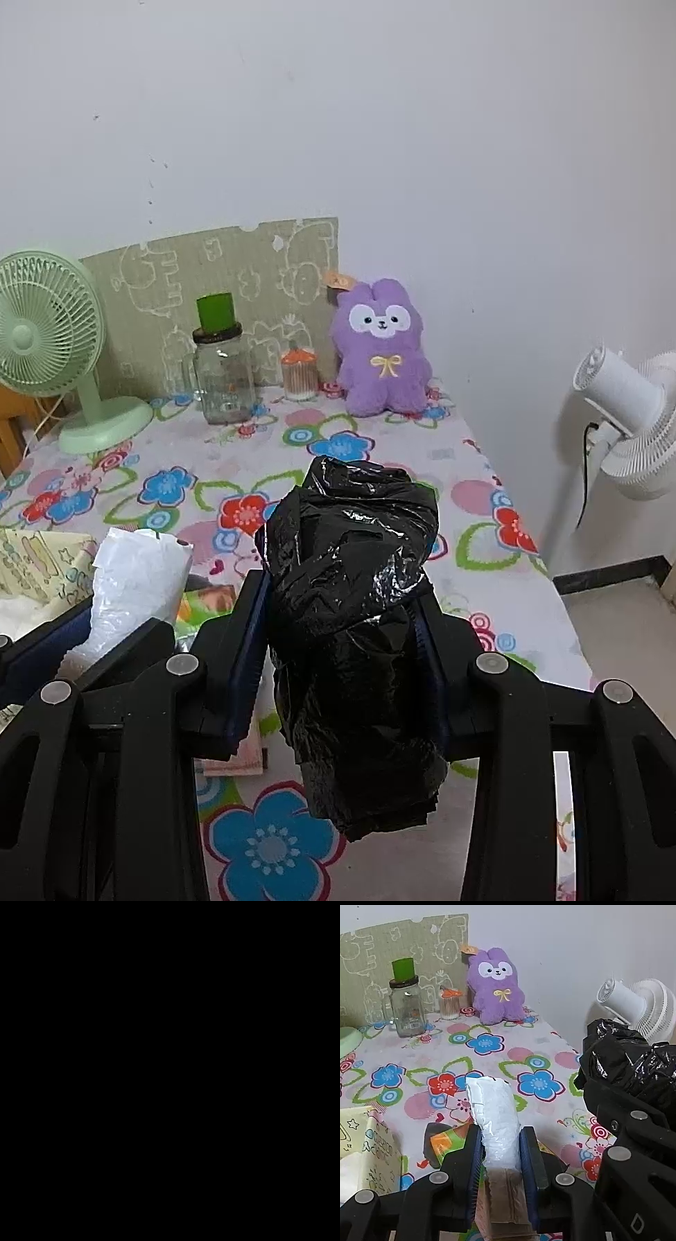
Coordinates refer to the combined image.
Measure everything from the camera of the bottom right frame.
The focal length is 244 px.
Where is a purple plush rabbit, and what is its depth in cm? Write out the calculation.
Position in the image: (496, 986)
Endpoints: (472, 993), (518, 981)
Size in pixels = √((518 - 472)² + (993 - 981)²) = 48 px
Actual size ≈ 12.5 cm
Depth = focal length · actual size / size in pixels = 244 · 12.5 / 48 = 63.5 cm
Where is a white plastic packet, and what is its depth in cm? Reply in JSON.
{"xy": [496, 1121], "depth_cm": 11.6}
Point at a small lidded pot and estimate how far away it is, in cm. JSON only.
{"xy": [450, 1004], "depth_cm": 62.3}
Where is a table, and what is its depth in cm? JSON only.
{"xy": [457, 1049], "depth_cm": 51.5}
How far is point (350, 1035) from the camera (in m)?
0.551
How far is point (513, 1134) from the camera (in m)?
0.116
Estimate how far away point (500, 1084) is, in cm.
13.8
